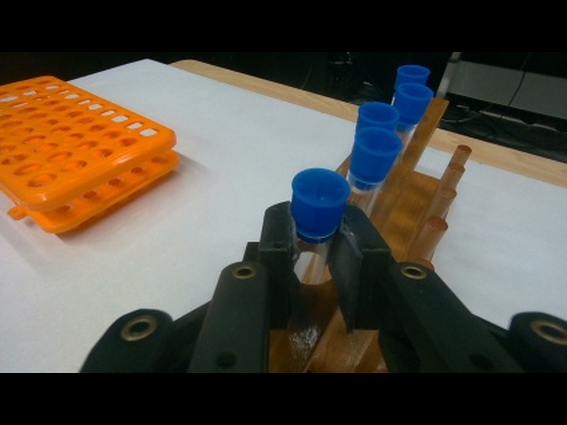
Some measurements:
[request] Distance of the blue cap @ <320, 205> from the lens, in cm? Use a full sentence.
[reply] The distance from the camera to the blue cap @ <320, 205> is 7 centimeters.
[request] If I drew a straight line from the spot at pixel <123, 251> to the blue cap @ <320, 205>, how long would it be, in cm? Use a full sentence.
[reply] The distance from the spot at pixel <123, 251> to the blue cap @ <320, 205> is 20 centimeters.
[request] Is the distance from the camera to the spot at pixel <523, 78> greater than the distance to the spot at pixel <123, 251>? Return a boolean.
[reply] true
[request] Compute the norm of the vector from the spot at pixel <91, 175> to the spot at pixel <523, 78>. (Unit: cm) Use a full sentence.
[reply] Going straight from the spot at pixel <91, 175> to the spot at pixel <523, 78> covers 168 centimeters.
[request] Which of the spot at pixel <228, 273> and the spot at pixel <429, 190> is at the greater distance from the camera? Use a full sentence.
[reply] Depth comparison of the spot at pixel <228, 273> and the spot at pixel <429, 190>: the farther is the spot at pixel <429, 190>.
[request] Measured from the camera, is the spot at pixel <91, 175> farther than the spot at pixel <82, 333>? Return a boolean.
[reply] true
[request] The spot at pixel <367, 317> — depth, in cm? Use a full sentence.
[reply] The range from the camera to the spot at pixel <367, 317> is 8 centimeters.
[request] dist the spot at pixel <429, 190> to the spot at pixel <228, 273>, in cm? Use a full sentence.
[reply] As the crow flies, the spot at pixel <429, 190> to the spot at pixel <228, 273> is 24 centimeters.
